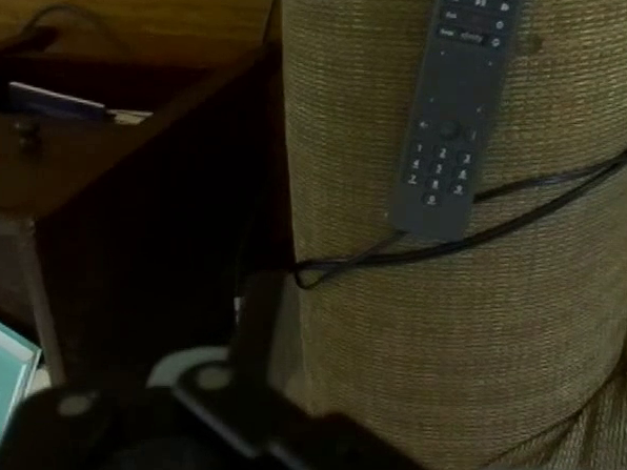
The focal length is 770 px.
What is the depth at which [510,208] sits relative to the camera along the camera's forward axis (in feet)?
1.50

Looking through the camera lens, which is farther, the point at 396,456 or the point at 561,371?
the point at 561,371

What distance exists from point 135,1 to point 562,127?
1.01 meters

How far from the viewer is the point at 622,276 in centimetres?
53.8

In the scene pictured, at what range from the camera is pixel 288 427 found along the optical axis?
98mm

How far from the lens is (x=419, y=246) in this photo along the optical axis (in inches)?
18.82

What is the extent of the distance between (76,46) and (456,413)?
1.08 metres

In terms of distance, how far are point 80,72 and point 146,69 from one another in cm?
10.7

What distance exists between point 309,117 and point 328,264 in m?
0.10

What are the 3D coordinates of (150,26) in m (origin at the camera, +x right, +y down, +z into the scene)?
(-0.272, -0.351, 1.303)

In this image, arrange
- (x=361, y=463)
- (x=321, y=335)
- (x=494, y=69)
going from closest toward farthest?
(x=361, y=463) → (x=494, y=69) → (x=321, y=335)

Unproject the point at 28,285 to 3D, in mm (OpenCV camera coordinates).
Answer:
(-235, 41, 650)

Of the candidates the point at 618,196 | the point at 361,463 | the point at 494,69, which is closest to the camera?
the point at 361,463

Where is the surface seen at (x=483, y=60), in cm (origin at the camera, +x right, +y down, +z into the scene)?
(8.9, -9.1, 39.7)

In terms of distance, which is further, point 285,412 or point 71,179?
point 71,179

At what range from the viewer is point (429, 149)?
42.3 centimetres

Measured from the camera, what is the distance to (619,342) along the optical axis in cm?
57.8

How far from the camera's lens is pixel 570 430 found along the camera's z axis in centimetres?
54.1

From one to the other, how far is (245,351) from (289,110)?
406 millimetres

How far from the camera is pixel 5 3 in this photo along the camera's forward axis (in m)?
1.37

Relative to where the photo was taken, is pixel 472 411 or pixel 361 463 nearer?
pixel 361 463

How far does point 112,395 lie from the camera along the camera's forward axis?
11.3 cm

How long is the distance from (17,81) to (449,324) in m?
0.91
